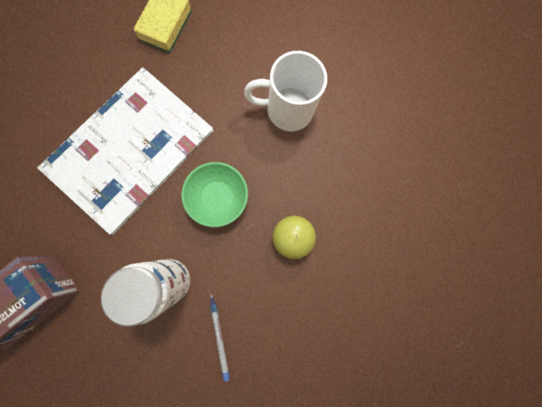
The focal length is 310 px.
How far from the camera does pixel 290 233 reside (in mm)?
428

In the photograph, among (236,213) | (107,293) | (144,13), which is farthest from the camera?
(144,13)

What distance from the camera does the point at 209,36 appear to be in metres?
0.525

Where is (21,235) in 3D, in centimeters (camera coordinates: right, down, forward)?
(-37.6, 4.8, 46.4)

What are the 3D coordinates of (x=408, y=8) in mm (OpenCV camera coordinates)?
(246, -349, 552)

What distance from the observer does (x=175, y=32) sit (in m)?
0.505

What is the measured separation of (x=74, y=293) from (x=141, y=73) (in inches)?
13.91

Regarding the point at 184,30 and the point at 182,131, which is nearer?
the point at 182,131

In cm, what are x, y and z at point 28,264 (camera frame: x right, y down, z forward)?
(-31.6, 7.9, 40.1)

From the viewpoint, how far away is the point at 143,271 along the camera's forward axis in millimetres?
324

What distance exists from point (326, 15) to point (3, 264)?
654mm

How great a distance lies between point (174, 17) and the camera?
494mm

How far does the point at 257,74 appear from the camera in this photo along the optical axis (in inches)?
20.45

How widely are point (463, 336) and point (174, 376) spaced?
1.450ft

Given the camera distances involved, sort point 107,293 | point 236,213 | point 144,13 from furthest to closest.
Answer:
1. point 144,13
2. point 236,213
3. point 107,293

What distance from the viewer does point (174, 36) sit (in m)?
0.505

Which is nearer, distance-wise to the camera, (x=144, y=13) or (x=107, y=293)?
(x=107, y=293)

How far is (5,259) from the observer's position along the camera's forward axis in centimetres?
45.8

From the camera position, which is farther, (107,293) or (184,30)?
(184,30)

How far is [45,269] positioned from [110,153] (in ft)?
0.610

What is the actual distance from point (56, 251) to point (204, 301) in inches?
9.25

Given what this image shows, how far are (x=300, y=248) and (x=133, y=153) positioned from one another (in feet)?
0.969

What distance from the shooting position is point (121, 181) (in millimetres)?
473
